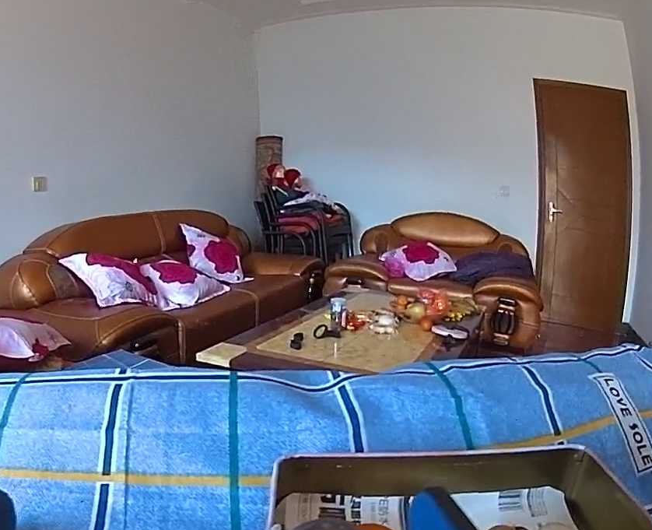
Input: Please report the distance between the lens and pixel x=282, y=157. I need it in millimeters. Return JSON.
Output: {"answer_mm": 4473}
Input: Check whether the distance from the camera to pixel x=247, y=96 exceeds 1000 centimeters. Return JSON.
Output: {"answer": false}
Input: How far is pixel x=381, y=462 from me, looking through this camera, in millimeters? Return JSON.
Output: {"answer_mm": 246}
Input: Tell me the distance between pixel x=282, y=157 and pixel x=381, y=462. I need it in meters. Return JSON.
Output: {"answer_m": 4.396}
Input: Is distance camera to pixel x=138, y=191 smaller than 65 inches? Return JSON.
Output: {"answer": false}
